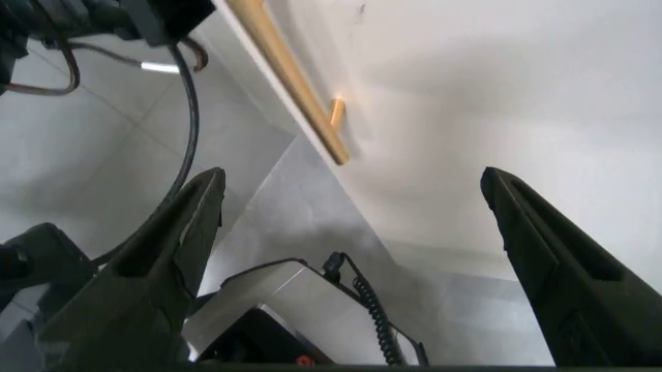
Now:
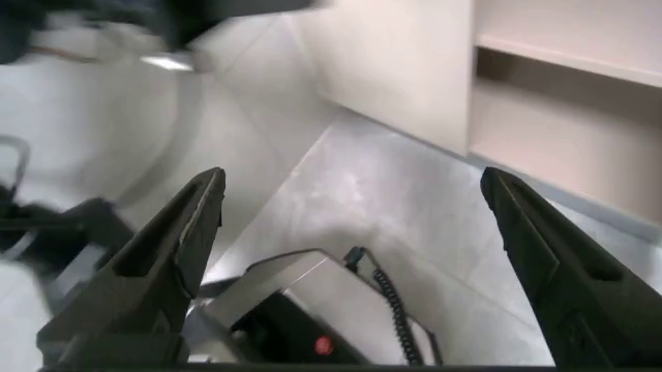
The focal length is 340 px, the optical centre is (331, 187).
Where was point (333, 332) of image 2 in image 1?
[313, 347]
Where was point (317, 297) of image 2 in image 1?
[295, 310]
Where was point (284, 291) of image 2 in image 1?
[262, 307]
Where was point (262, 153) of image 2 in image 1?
[230, 153]
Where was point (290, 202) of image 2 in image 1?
[272, 196]
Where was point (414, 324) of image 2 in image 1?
[398, 336]
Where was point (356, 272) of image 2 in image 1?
[336, 280]
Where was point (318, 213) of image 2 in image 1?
[301, 207]
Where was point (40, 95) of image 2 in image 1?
out of view
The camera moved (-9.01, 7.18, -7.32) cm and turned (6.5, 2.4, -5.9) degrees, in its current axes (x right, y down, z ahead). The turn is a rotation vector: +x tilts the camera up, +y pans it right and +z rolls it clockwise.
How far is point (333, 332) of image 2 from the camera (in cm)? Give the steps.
Match in image 1: (313, 347)
Lens distortion: small
With the camera's turn undone = (313, 347) rotated by (-6.5, -2.4, 5.9) degrees = (278, 394)
Shift in y = 394 − 332 = 62 px
Pixels from centre = 394 − 187 = 207 px
Depth = (focal length × move down − pixels from centre × move ahead) / shift = (340 × 7.18 − 207 × (-7.32)) / 62 = (2441.2 − (-1515.24)) / 62 = 3956.44 / 62 = 63.8 cm
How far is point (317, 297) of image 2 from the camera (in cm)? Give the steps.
Match in image 1: (295, 310)
Lens distortion: small
With the camera's turn undone = (295, 310) rotated by (-6.5, -2.4, 5.9) degrees = (263, 351)
Shift in x = 263 − 317 = -54 px
Pixels from centre = 263 − 331 = -68 px
Depth = (focal length × move right − pixels from centre × move ahead) / shift = (340 × (-9.01) − (-68) × (-7.32)) / (-54) = (-3063.4 − 497.76) / (-54) = -3561.16 / (-54) = 65.9 cm
